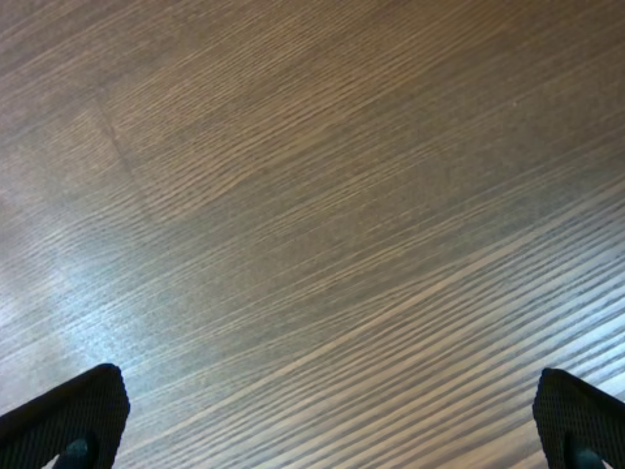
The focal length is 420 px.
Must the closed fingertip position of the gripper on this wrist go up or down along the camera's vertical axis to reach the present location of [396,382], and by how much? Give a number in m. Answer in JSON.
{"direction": "down", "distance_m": 0.062}

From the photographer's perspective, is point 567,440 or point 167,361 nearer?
point 567,440

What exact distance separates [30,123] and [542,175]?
34.4 cm

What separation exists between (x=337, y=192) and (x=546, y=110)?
0.143 meters

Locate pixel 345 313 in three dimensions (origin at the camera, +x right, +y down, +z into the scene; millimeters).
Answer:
(22, 52, 276)

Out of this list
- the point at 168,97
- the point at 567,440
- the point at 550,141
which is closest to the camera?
the point at 567,440

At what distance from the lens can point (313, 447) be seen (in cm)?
28.0

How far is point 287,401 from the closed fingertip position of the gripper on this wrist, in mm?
203

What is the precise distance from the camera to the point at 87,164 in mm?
293

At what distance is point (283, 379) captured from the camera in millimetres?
281

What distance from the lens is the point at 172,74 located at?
0.285 metres

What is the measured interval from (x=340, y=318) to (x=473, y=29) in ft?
0.673

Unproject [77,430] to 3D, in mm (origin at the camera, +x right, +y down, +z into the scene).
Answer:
(-43, 36, 79)

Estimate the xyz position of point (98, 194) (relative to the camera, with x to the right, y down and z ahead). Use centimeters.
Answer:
(-14.5, -2.7, 29.2)

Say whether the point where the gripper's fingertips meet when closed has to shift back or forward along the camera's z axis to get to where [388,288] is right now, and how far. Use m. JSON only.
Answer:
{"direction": "forward", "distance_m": 0.178}

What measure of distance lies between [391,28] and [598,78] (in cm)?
13.5

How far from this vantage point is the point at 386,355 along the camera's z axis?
0.899ft

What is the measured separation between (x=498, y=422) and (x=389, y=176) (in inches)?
6.87

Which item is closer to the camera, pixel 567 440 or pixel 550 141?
pixel 567 440

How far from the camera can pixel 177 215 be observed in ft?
0.940

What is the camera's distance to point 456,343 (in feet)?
0.883

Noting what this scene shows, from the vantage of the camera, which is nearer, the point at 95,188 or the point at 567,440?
the point at 567,440

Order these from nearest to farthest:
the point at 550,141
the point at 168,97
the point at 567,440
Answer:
the point at 567,440 < the point at 550,141 < the point at 168,97

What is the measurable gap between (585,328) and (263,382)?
0.211 m

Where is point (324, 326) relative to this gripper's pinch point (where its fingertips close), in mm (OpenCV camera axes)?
(4, 26, 183)

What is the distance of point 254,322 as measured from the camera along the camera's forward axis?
0.283 m

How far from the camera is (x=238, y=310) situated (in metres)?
0.283
